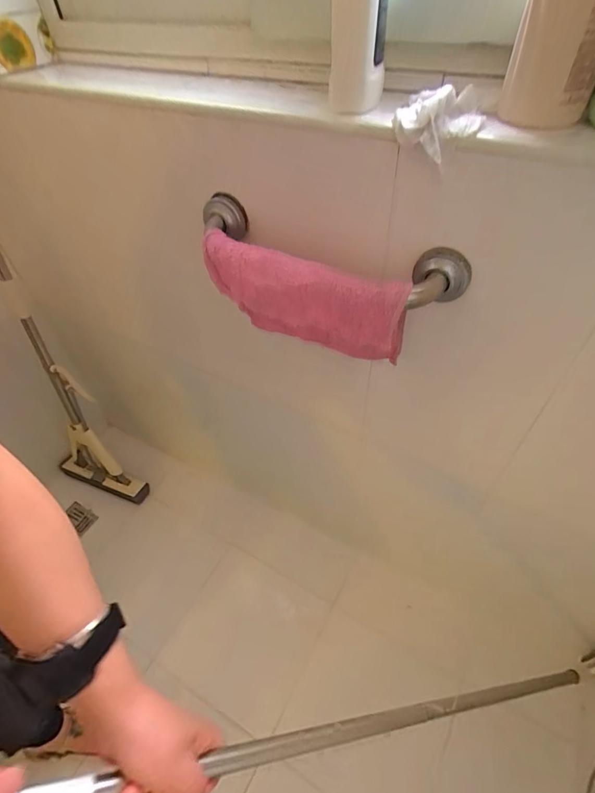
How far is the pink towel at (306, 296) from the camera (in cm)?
48.4
